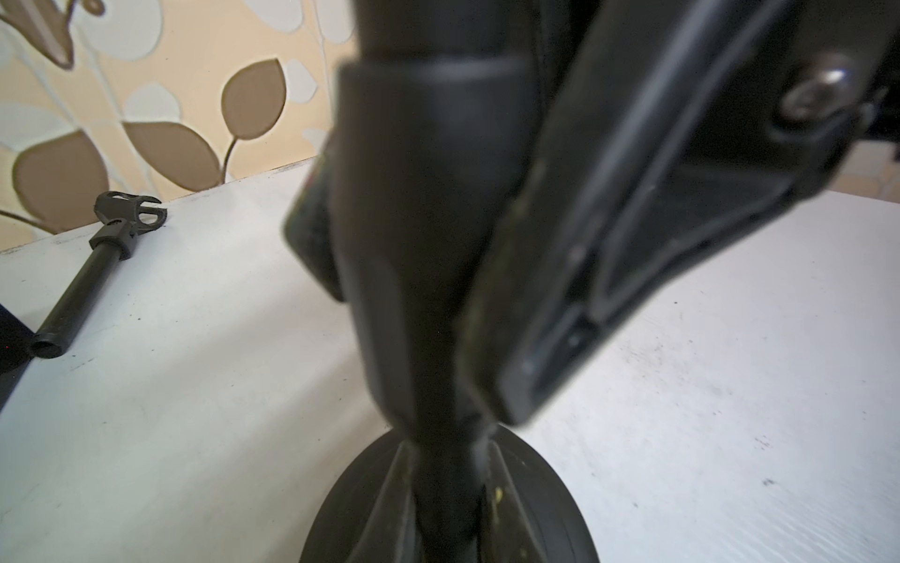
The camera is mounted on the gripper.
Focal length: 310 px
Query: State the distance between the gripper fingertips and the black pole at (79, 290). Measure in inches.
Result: 12.2 inches
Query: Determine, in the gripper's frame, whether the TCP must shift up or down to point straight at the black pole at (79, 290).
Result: down
